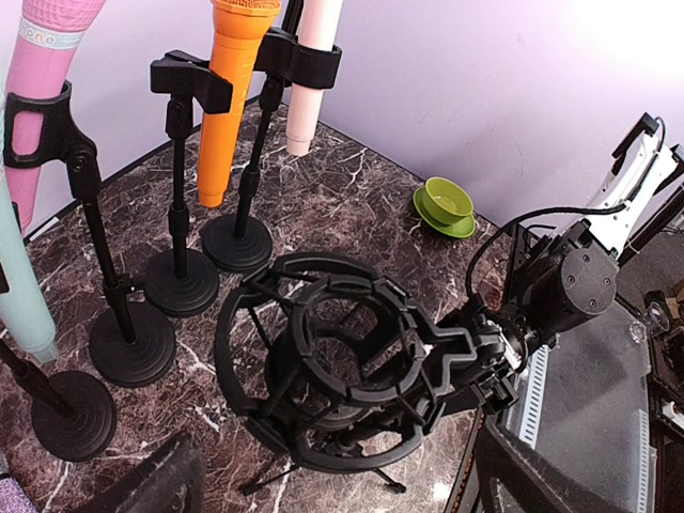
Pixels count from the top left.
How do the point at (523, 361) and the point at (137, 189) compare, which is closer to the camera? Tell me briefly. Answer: The point at (523, 361).
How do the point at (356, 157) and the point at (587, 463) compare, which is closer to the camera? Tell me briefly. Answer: The point at (587, 463).
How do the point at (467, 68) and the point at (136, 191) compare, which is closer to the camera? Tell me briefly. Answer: The point at (136, 191).
